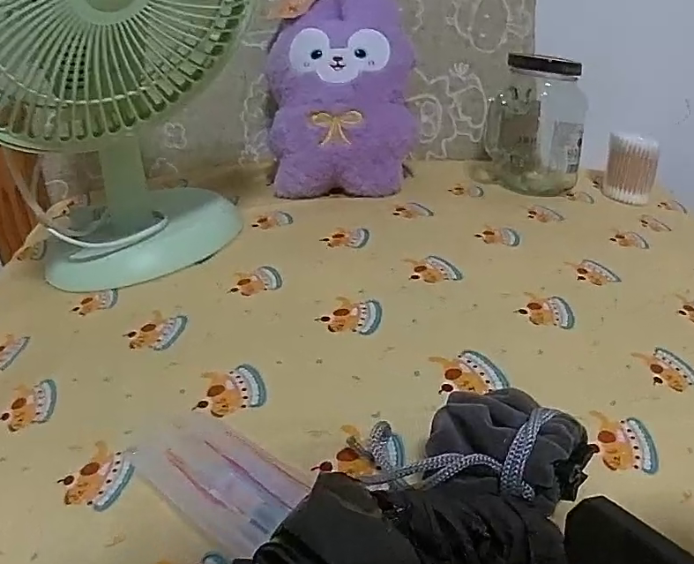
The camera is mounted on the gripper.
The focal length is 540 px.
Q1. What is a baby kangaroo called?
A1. A joey

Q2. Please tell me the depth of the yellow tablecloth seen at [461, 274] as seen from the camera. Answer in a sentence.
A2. Looking through the camera, the yellow tablecloth seen at [461, 274] is about 35.8 cm away.

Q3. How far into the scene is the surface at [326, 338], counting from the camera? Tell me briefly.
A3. The depth of the surface at [326, 338] is 29.5 cm.

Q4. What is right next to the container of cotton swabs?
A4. A glass jar with a dark lid is next to the cotton swabs.

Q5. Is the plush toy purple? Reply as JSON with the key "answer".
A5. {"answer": "yes"}

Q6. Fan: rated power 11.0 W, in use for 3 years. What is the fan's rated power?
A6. 11.0 W

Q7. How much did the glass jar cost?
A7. The photo can't show what the jar cost.

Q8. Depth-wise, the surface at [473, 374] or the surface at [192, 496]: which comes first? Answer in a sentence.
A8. Of the surface at [473, 374] and the surface at [192, 496], the camera is closer to the surface at [192, 496].

